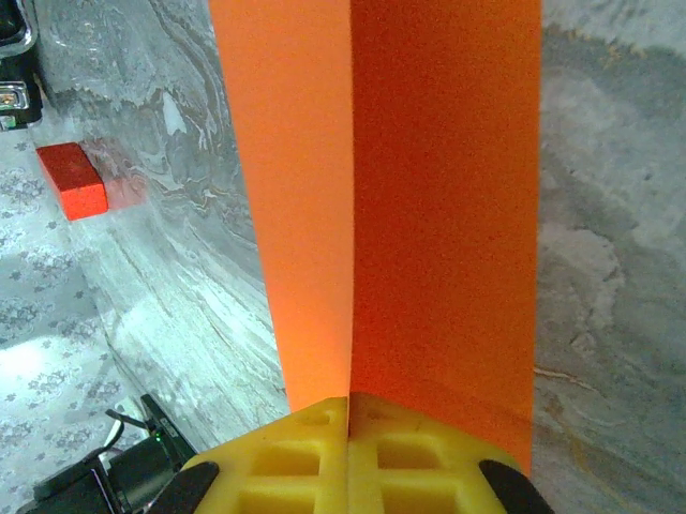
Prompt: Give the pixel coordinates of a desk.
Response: (611, 268)

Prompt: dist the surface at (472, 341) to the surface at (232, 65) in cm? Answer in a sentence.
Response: The distance is about 11 cm.

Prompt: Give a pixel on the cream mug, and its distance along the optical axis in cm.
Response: I don't see a cream mug.

